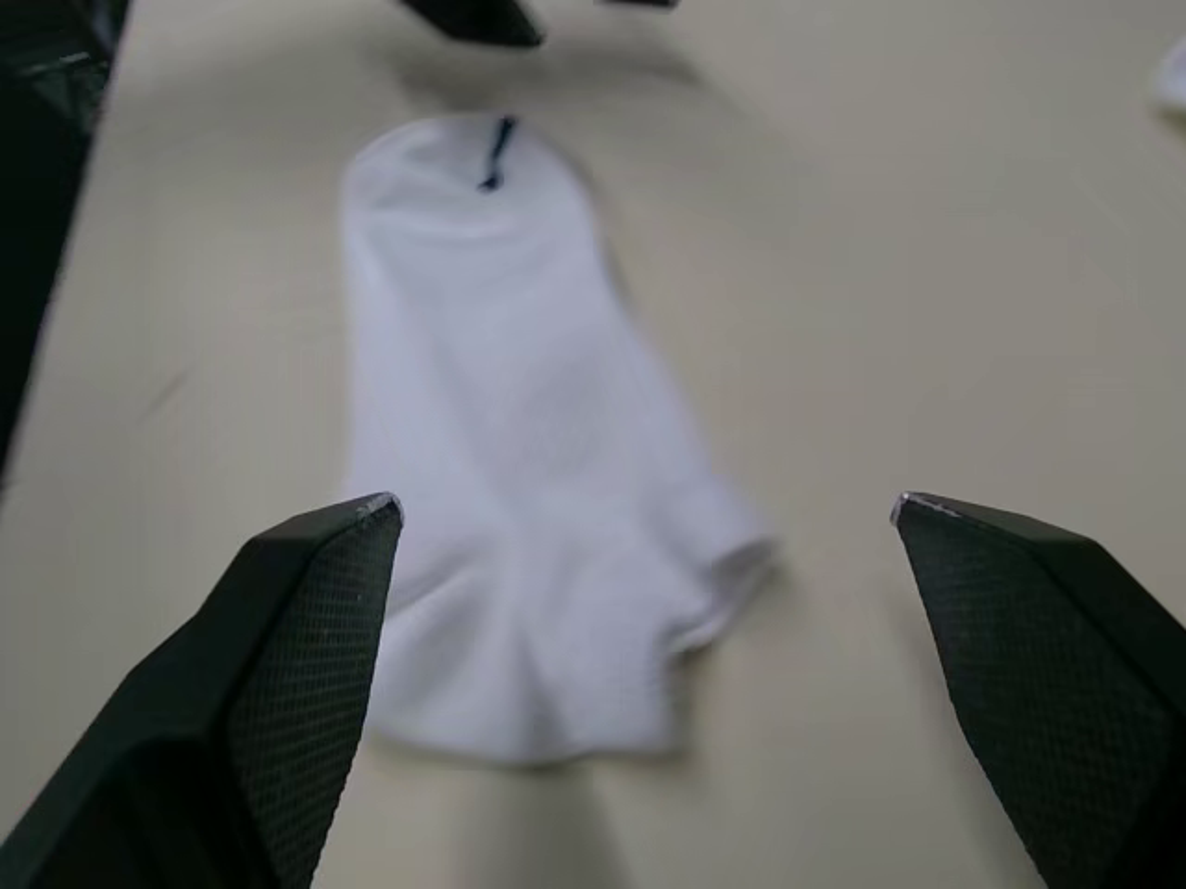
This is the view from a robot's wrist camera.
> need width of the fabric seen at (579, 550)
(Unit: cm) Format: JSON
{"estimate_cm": 8.3}
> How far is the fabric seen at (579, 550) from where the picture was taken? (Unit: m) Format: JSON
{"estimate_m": 0.149}
